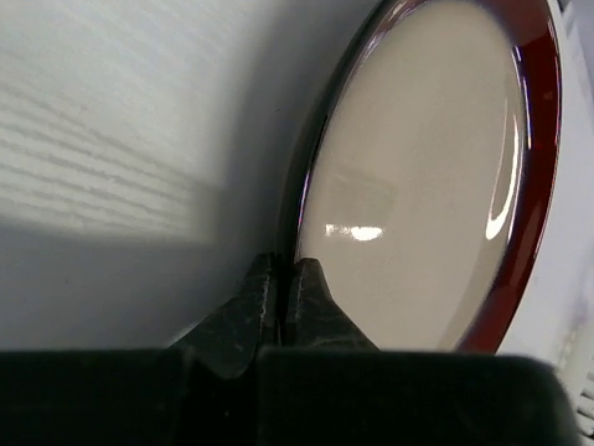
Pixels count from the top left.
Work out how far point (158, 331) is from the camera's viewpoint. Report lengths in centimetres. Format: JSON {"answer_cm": 12.6}
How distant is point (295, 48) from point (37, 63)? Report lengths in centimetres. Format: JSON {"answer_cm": 7.3}
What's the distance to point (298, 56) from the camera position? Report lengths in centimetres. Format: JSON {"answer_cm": 14.3}
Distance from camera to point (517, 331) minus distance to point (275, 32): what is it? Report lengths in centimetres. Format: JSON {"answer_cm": 27.5}
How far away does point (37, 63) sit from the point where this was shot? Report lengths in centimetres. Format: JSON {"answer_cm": 9.2}
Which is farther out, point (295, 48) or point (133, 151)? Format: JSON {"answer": "point (295, 48)"}
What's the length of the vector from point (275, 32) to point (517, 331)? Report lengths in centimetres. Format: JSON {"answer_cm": 36.7}
